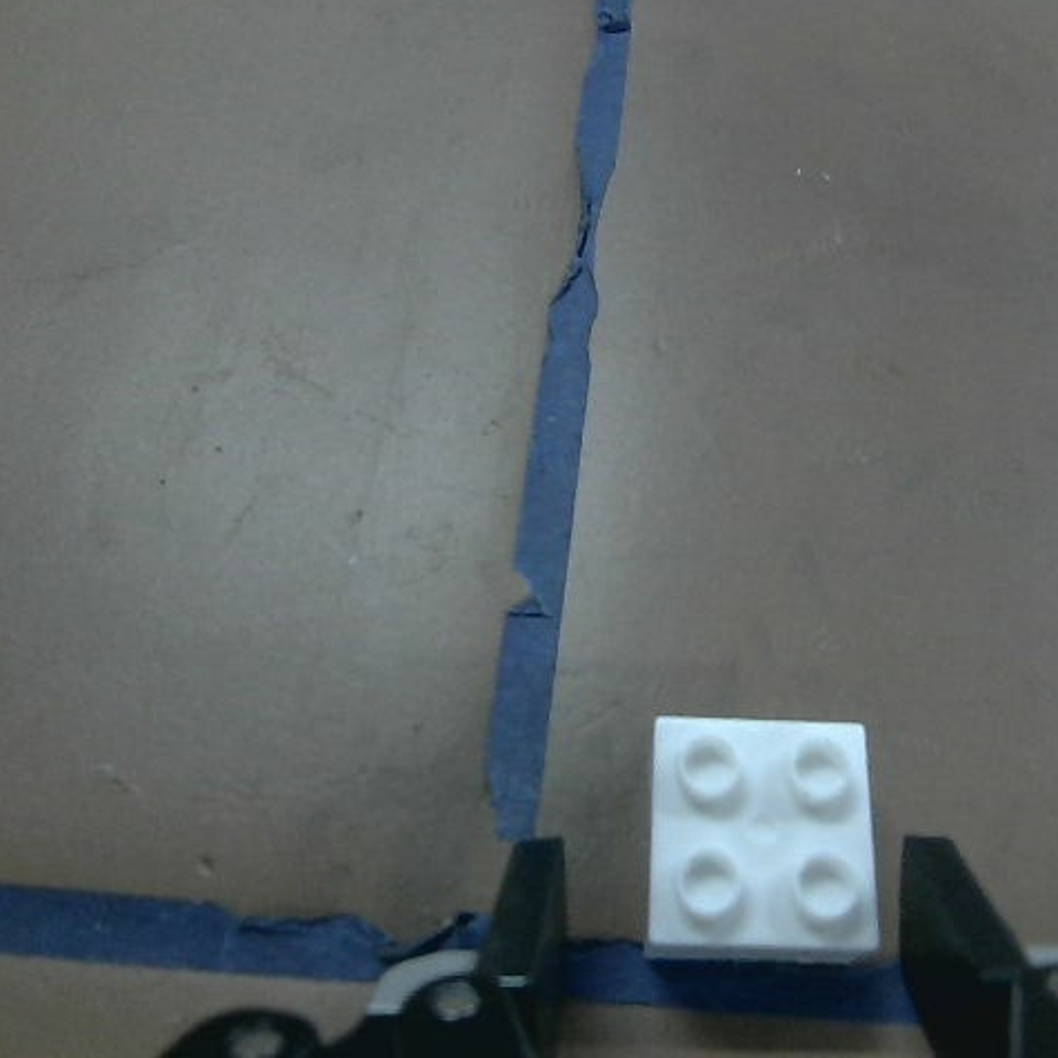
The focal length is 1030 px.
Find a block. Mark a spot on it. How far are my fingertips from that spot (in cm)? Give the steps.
Where the fingertips would meet: pixel (731, 896), depth ≈ 16.0 cm
Block: pixel (763, 812), depth ≈ 14.7 cm
Forward = object depth − fingertip depth = 14.7 − 16.0 = -1.3 cm
Right of the fingertips ≈ 0.4 cm
Down from the fingertips ≈ -1.7 cm
Distance = √(forward² + right² + down²) = √((-1.3)² + 0.4² + (-1.7)²) = 2.2 cm
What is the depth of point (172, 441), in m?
0.20
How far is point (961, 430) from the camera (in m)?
0.20
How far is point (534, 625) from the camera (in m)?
0.18
